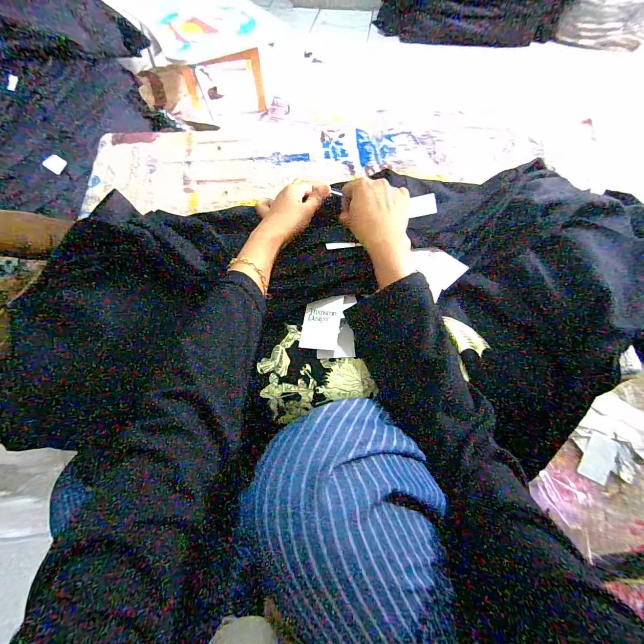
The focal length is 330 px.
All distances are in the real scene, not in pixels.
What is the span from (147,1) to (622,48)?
6.383 feet

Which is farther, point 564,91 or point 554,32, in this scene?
point 554,32

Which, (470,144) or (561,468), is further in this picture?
(561,468)

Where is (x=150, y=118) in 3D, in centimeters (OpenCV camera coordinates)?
(-48.4, -57.3, 93.5)

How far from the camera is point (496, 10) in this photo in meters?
1.496

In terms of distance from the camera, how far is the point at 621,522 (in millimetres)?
563

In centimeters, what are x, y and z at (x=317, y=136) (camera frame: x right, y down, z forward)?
(-0.7, -30.1, 53.8)

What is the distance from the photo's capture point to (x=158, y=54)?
52.20 inches

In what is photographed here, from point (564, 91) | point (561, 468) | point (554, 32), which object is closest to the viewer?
point (561, 468)

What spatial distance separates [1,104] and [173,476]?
2.667 feet

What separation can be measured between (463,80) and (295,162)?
1.359 meters

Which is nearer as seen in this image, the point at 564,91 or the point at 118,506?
the point at 118,506

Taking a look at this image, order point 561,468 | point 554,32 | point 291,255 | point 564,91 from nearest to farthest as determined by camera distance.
point 291,255 < point 561,468 < point 564,91 < point 554,32

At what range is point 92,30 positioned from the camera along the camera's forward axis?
29.86 inches

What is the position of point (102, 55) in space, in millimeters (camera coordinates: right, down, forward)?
(-525, -637, 792)

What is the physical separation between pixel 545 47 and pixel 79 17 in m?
1.821

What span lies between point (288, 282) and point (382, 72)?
1.445 m

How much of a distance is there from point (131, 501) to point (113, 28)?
1.061 metres

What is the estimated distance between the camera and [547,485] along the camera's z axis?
1.903 ft

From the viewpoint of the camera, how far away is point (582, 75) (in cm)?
132.6

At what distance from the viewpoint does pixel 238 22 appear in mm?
1073

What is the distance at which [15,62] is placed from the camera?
64.7cm

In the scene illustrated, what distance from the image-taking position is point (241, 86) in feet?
4.474
